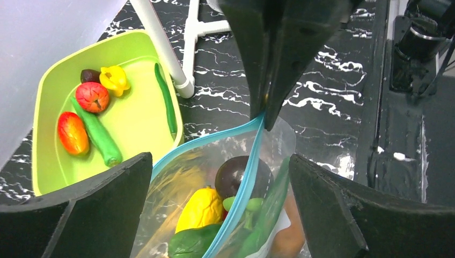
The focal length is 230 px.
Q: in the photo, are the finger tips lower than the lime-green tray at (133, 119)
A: Yes.
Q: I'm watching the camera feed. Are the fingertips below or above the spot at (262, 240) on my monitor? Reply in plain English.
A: The fingertips appear above the spot at (262, 240) in the camera image.
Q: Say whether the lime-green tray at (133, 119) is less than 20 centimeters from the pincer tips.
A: No
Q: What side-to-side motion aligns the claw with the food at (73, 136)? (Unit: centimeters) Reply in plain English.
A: With respect to the gripper tips, the lateral displacement of the food at (73, 136) is 29.6 centimeters left.
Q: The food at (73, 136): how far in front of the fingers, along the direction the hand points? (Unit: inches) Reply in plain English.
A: For the fingertips to be even with the food at (73, 136), the arm must advance 7.9 inches.
